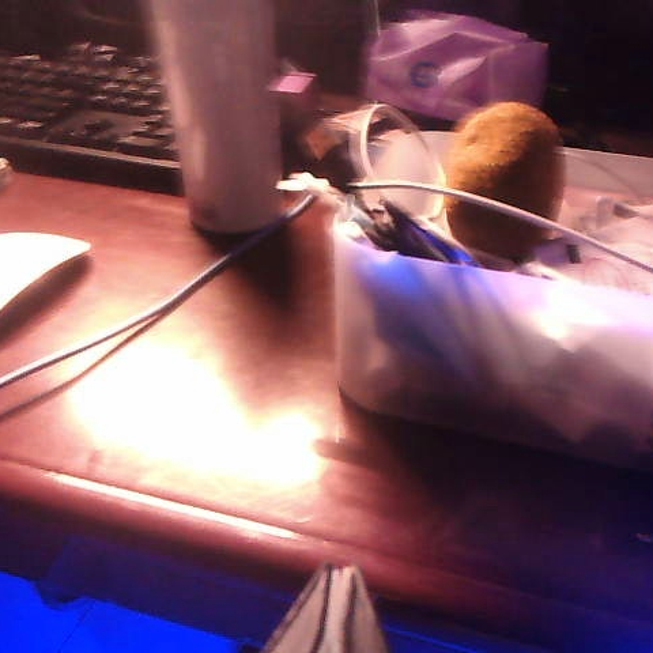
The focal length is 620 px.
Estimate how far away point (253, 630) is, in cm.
23.8
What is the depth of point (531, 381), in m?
0.250
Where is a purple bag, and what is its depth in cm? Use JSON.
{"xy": [436, 64], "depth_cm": 53.8}
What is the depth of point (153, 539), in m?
0.233
